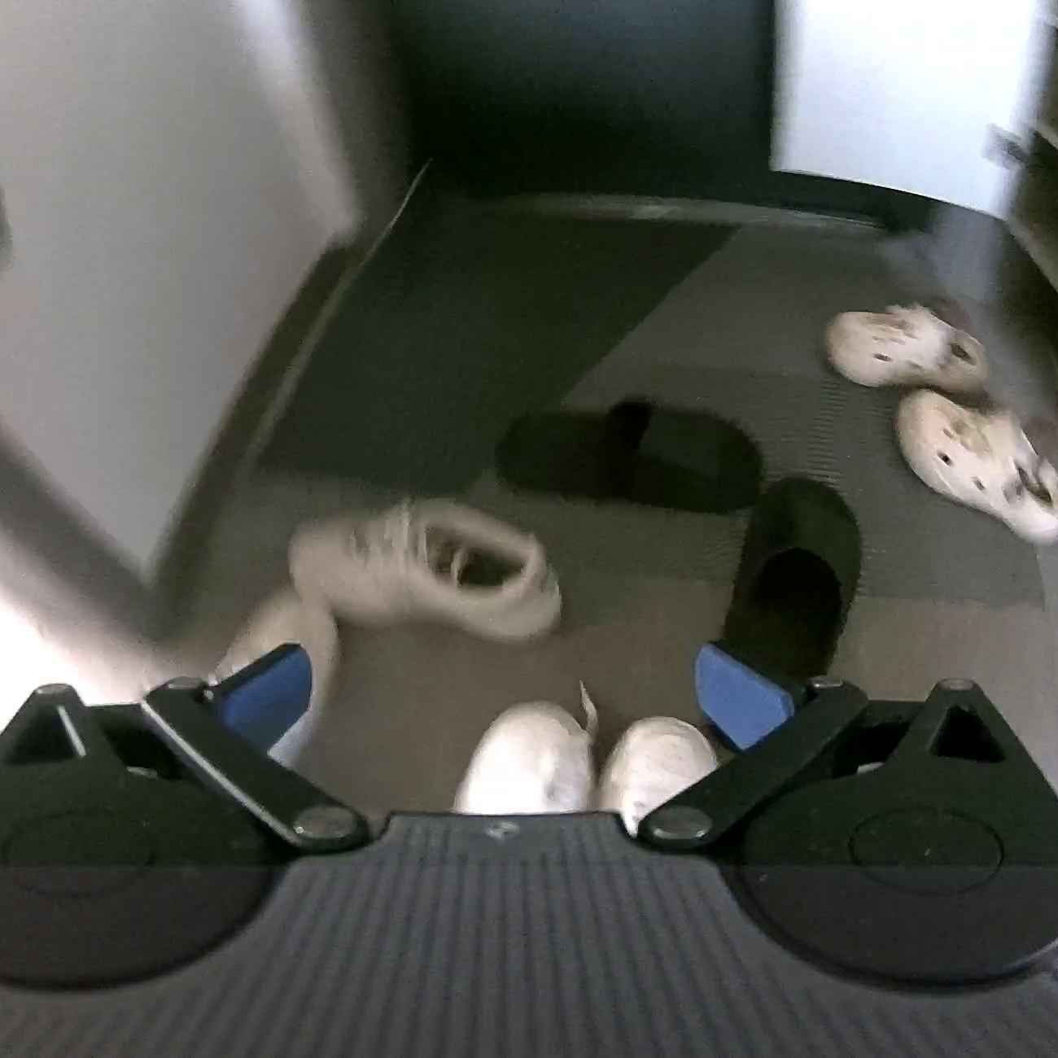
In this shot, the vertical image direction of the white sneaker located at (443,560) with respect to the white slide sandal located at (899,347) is down.
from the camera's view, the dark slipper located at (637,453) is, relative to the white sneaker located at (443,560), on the right.
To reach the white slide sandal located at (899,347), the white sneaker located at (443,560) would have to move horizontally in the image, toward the right.
